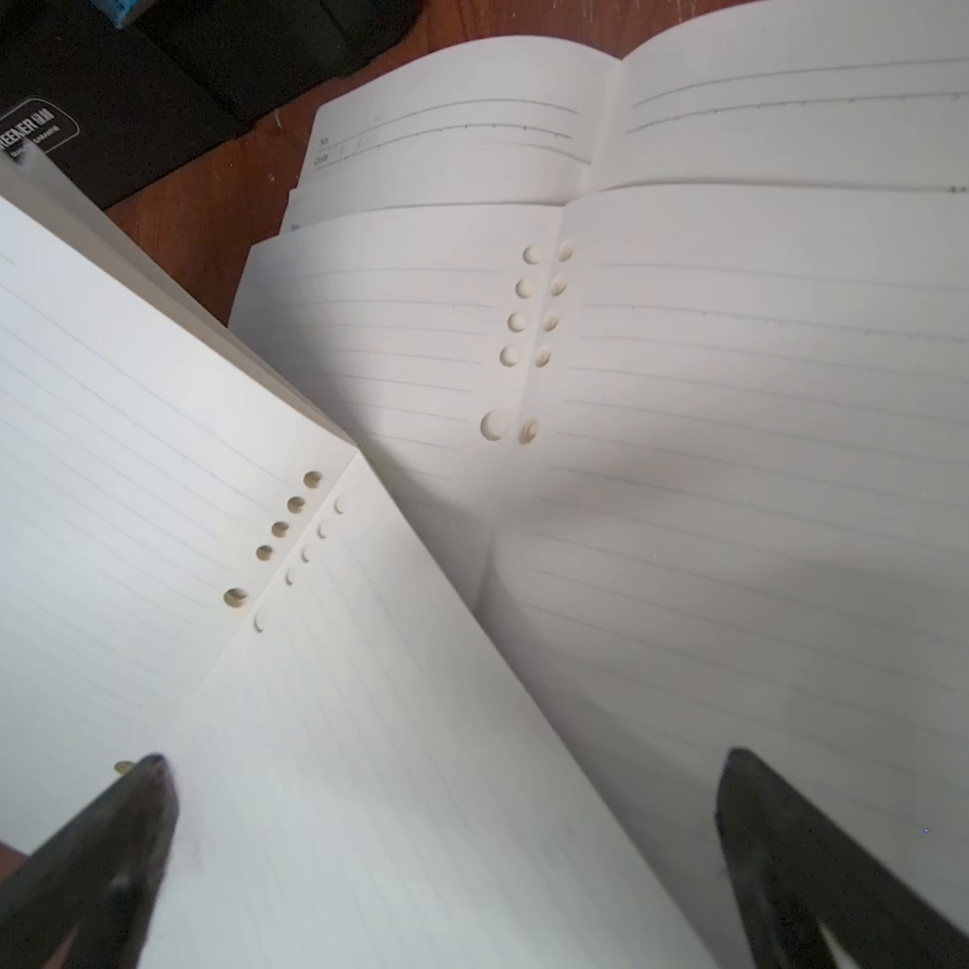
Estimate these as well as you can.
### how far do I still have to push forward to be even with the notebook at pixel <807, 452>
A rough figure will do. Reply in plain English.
Projected onto the approach axis, the distance from the fingertips to the notebook at pixel <807, 452> comes to 5 centimeters.

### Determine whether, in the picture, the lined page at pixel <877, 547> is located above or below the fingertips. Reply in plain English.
In the picture, the lined page at pixel <877, 547> is above the fingertips.

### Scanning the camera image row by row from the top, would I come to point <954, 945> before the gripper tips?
No.

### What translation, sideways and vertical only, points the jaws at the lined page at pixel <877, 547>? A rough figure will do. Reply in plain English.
The horizontal and vertical correction to target the lined page at pixel <877, 547> is 9 centimeters right and 3 centimeters up.

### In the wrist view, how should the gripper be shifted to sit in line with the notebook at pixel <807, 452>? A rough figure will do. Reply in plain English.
Lining the jaws up with the notebook at pixel <807, 452> requires a translation of 8 centimeters right and 4 centimeters up.

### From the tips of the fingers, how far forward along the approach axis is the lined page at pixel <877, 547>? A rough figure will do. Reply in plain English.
Along the tool axis, the lined page at pixel <877, 547> sits beyond the tool tip by 3 centimeters.

